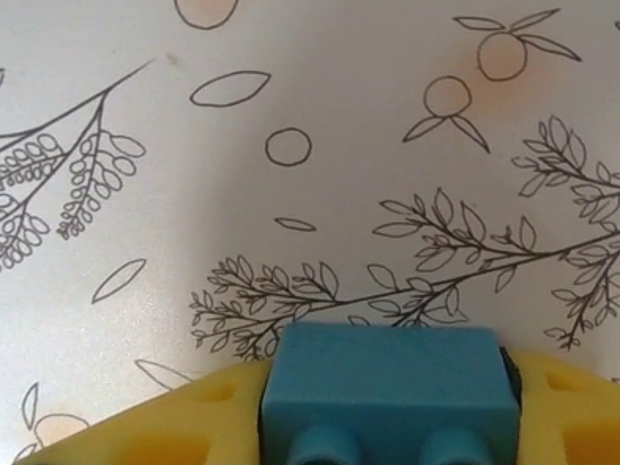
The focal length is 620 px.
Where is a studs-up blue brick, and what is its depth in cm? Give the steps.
Position in the image: (390, 424)
Opposite edges: (262, 428), (518, 428)
Apparent size = 518 − 262 = 256 px
Physical size ≈ 3.0 cm
Distance = focal length × physical size / apparent size = 620 × 3.0 / 256 = 7.3 cm
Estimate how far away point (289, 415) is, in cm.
7.3
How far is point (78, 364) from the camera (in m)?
0.095
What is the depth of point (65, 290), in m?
0.092
